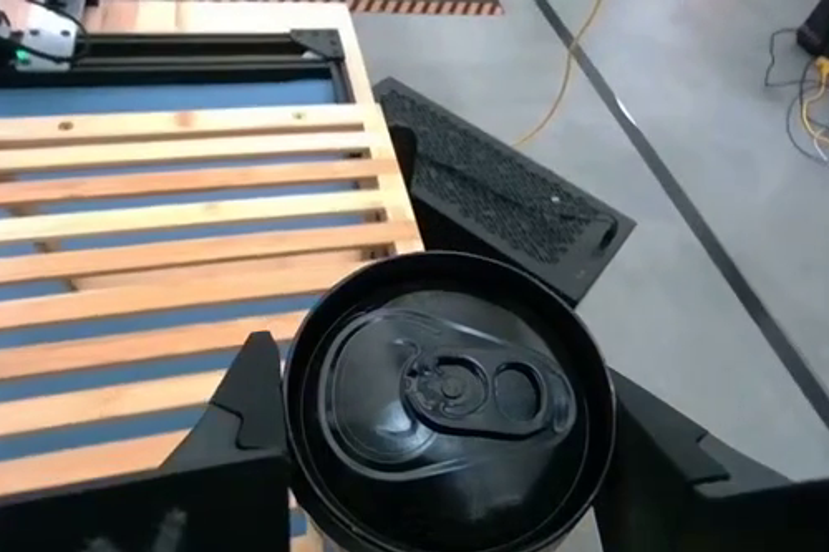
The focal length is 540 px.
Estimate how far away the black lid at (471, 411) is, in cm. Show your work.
Physical size ~ 5.0 cm
Edges: (299, 459), (571, 384)
Size in the image = sqrt((571 - 299)**2 + (459 - 384)**2) = 282 px
Distance = focal length * physical size / size in the image = 540 * 5.0 / 282 = 9.6 cm
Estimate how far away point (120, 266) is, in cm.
27.6
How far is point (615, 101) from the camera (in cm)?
225.1
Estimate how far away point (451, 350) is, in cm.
9.7
